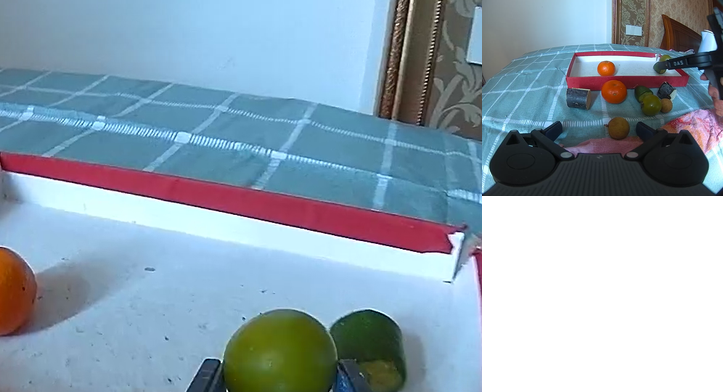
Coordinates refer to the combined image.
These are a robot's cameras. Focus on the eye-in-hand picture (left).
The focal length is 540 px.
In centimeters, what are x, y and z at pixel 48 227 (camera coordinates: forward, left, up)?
(32.7, 12.1, -1.8)

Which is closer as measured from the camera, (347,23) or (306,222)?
(306,222)

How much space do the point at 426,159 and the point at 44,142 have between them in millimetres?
350

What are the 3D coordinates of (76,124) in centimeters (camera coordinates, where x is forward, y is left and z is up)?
(50.8, 15.9, 7.1)

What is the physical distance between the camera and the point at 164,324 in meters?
0.254

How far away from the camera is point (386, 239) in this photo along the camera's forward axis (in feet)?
0.983

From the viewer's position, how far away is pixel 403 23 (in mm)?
733

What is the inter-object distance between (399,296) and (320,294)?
4.4cm

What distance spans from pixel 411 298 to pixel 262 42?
64.5 centimetres

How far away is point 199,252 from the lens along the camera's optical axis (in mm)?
310

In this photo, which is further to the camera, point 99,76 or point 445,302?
point 99,76

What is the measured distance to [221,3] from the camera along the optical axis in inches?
32.46

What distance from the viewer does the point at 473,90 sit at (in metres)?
0.775

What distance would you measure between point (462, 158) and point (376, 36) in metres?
0.358

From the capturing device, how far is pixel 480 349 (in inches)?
8.64

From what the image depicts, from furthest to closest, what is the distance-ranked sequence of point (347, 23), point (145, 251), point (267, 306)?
point (347, 23) → point (145, 251) → point (267, 306)

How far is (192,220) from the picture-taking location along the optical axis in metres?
0.325
